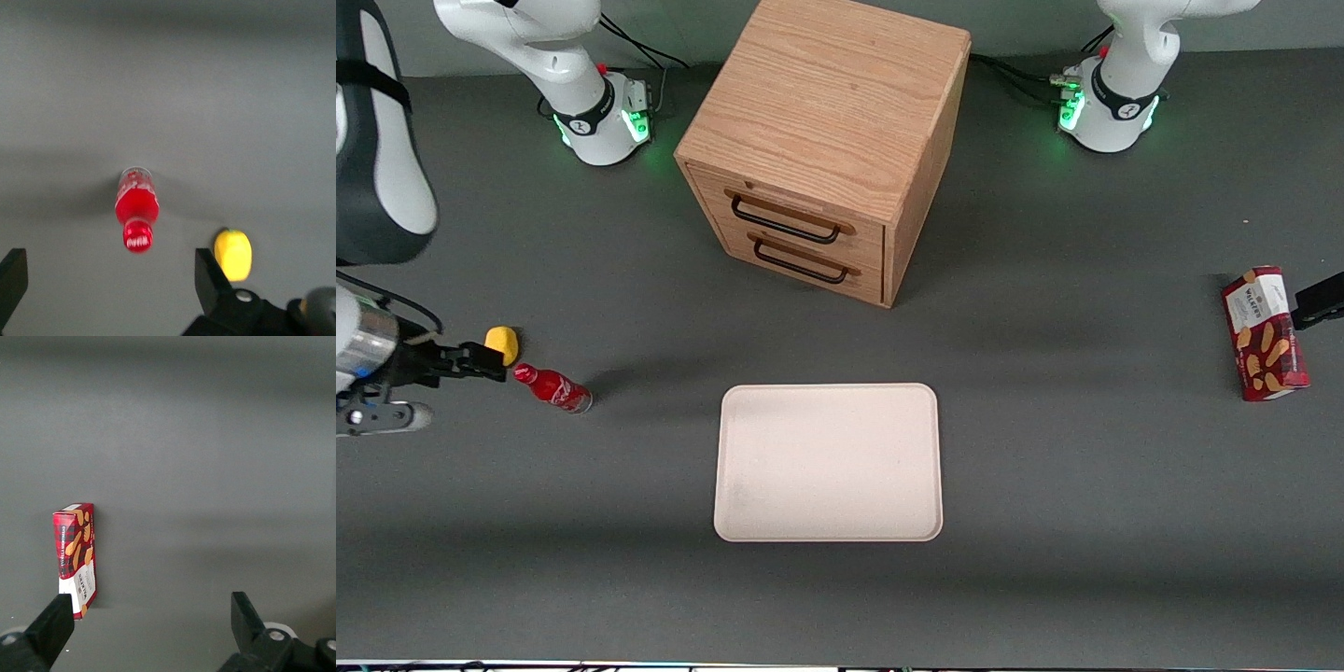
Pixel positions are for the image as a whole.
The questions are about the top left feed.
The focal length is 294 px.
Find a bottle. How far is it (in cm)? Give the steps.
Pixel: (138, 205)
Endpoints: (115, 210), (158, 210)
Size in the image = 158 − 115 = 43 px
Physical size ≈ 4.8 cm
Depth = focal length × physical size / size in the image = 294 × 4.8 / 43 = 32.8 cm
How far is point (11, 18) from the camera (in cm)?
40.3
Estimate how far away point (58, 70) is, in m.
0.416
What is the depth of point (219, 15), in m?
0.398
